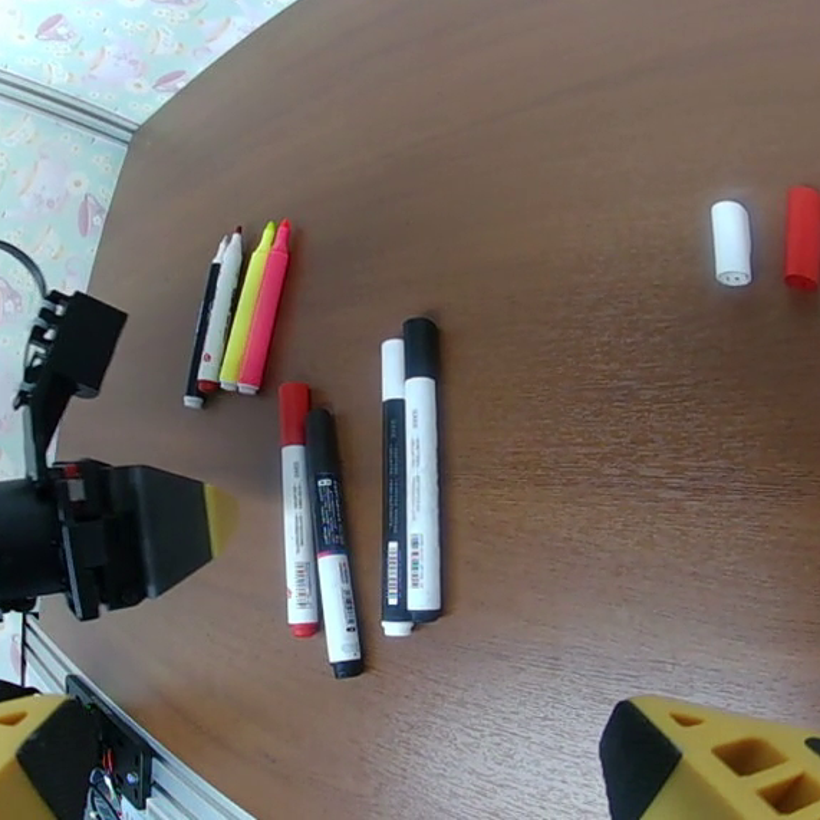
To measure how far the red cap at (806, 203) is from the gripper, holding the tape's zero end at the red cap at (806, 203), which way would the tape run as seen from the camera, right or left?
left
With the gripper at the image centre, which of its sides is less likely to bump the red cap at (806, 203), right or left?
left
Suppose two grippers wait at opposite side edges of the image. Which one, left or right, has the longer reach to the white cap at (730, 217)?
left
